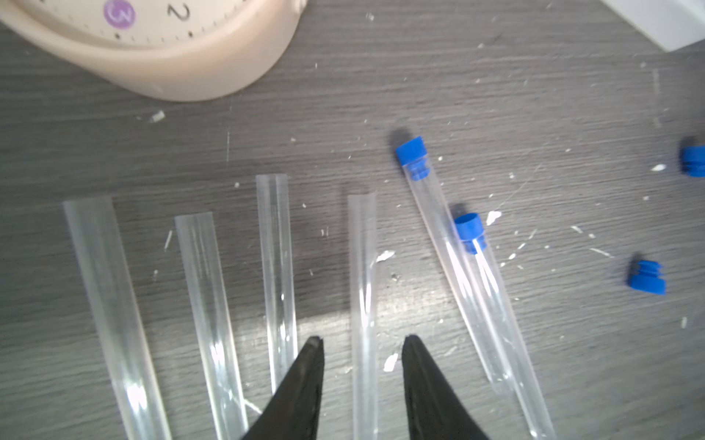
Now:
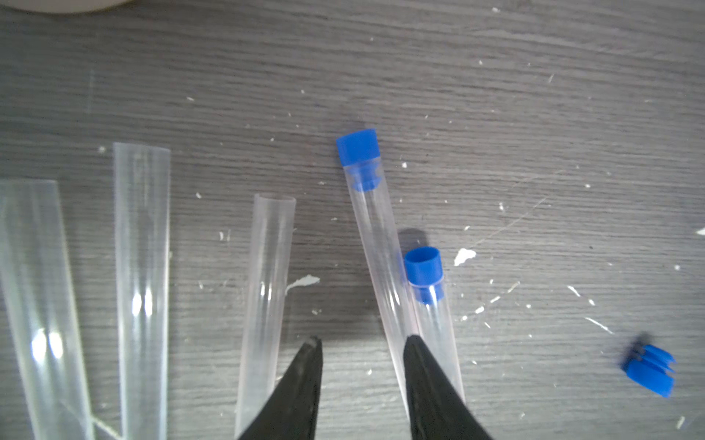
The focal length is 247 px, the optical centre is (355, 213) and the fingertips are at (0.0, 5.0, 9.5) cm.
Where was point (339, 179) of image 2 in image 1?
[398, 176]
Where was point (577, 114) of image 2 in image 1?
[548, 103]
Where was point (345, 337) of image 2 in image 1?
[419, 295]
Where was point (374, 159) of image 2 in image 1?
[424, 156]
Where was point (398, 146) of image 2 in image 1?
[433, 146]
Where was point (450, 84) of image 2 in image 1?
[461, 98]
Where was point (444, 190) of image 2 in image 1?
[470, 171]
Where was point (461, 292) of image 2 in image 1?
[496, 245]
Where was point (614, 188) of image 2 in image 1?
[586, 148]
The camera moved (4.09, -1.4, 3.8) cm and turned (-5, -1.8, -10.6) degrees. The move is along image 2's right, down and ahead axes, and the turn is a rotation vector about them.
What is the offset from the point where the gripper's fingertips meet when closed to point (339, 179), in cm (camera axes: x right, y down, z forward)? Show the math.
Same point in image 1: (398, 176)
Lens distortion: small
Corrected for the turn = (398, 176) rotated by (5, 1.8, 10.6) degrees = (415, 163)
Disparity in x = 415 - 339 = 76 px
Pixels from centre = 415 - 355 = 60 px
Depth = (focal length * move right - pixels from centre * move ahead) / disparity = (247 * 4.09 - 60 * 3.8) / 76 = (1010.23 - 228) / 76 = 782.23 / 76 = 10.3 cm
Right of the camera = (x - centre x) * depth / focal length = (339 - 355) * 10.3 / 247 = -0.7 cm
Down from the camera = (y - centre y) * depth / focal length = (179 - 213) * 10.3 / 247 = -1.4 cm
Offset = (right, down, depth) - fingertips = (-0.7, -1.4, 10.3) - (0.0, 5.0, 9.5) = (-0.7, -6.4, 0.8) cm
Would the fingertips close on that exact spot? no
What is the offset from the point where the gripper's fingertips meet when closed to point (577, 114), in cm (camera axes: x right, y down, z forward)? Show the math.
Same point in image 1: (548, 103)
Lens distortion: small, but non-square pixels can throw off triangulation
Depth ≈ 11.3 cm
Right of the camera ≈ 10.2 cm
Down from the camera ≈ -4.3 cm
Offset = (right, down, depth) - fingertips = (10.2, -4.3, 11.3) - (0.0, 5.0, 9.5) = (10.2, -9.3, 1.8) cm
Would the fingertips close on that exact spot? no
